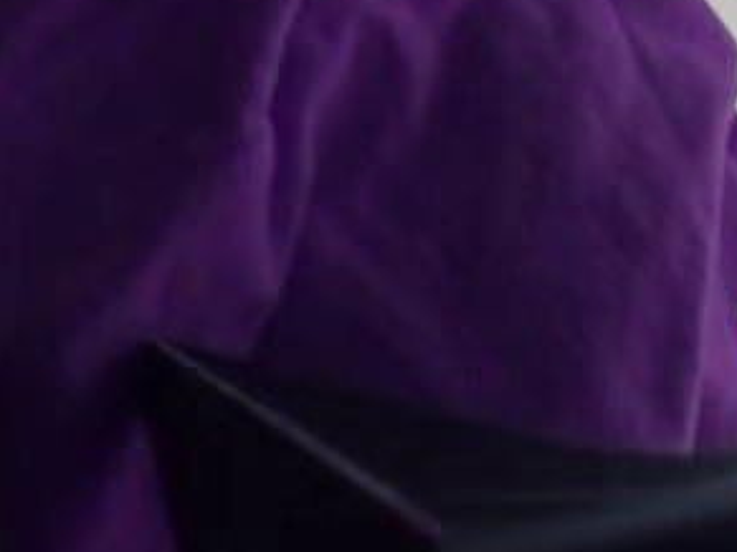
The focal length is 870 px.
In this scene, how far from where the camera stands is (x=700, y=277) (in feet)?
0.453

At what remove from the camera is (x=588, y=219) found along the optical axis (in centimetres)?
13.7

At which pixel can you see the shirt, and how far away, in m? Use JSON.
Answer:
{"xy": [393, 92], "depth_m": 0.138}

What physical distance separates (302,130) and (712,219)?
0.076 m

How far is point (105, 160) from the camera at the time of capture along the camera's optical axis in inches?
4.70

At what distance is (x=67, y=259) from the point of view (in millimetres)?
115

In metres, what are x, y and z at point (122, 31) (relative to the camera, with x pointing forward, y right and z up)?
(0.128, -0.038, 0.038)

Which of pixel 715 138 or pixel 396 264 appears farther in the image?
pixel 715 138

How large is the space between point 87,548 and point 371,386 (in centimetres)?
4.4

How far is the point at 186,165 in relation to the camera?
116 millimetres

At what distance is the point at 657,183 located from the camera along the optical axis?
144 mm

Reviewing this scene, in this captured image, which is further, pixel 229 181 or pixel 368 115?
pixel 368 115

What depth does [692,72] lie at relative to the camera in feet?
0.542

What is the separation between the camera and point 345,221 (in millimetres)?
131

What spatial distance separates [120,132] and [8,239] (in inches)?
0.89

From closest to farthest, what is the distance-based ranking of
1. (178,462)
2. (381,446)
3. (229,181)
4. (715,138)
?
(381,446) < (178,462) < (229,181) < (715,138)

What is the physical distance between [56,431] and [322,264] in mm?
45

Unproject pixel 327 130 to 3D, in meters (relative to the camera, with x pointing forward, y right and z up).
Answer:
(0.132, -0.006, 0.022)
